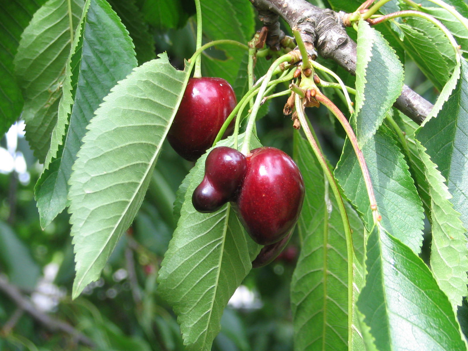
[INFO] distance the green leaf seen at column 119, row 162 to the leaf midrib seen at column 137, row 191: 11 mm
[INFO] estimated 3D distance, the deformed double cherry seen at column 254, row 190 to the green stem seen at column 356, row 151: 36 mm
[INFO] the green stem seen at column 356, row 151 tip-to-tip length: 46 mm
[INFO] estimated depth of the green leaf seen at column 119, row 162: 225 mm
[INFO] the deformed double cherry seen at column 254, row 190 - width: 35 mm
